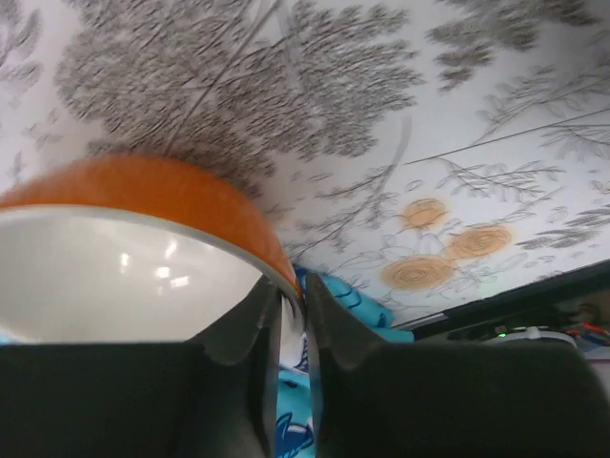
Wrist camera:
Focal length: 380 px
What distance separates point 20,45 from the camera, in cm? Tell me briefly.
Around 11.2 centimeters.
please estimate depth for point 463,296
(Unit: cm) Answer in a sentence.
Point 463,296 sits about 23.3 centimeters away.
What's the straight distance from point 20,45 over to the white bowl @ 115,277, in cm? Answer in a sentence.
That's roughly 10.8 centimeters.
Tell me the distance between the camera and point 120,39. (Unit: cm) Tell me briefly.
Estimated at 10.9 centimeters.
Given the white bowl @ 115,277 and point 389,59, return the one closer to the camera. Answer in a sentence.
Point 389,59 is in front.
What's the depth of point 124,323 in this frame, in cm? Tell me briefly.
Close to 19.0 centimeters.
